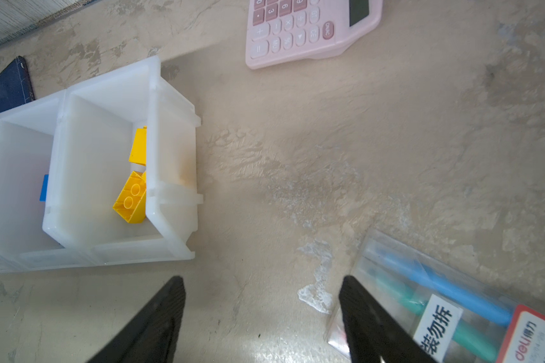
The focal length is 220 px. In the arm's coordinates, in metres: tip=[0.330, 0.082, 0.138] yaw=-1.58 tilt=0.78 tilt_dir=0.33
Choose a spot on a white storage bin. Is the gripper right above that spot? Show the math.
White storage bin: pixel (172, 138)
Spot straight below the gripper: (300, 257)
Error right in the picture ~ -0.114 m
Error up in the picture ~ 0.107 m
Picture right, in the arm's axes = (cos(yaw), sin(yaw)) = (cos(-1.58), sin(-1.58)) = (-0.009, -1.000)
Picture up, in the arm's axes = (-sin(yaw), cos(yaw)) = (1.000, -0.009)
Move = error right * picture right + error up * picture up = -0.114 * (-0.009, -1.000) + 0.107 * (1.000, -0.009) = (0.108, 0.113) m
Target = tip + move = (0.330, 0.082) + (0.108, 0.113) = (0.438, 0.195) m
Distance to move = sqrt(0.108**2 + 0.113**2) = 0.156 m
Lined up (within 0.02 m)? 0.156 >= 0.02, so no
